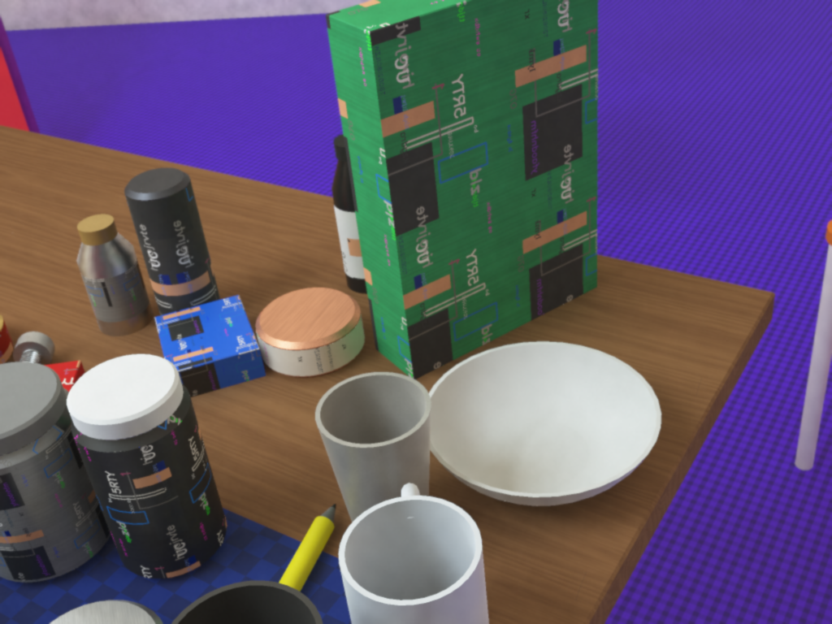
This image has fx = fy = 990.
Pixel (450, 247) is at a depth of 73.2 cm.
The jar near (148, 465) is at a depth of 57.0 cm.
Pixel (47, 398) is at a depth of 59.5 cm.
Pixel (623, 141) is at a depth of 277.4 cm.
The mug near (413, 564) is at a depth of 56.7 cm.
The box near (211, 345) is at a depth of 78.6 cm.
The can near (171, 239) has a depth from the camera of 80.3 cm.
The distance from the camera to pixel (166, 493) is 58.6 cm.
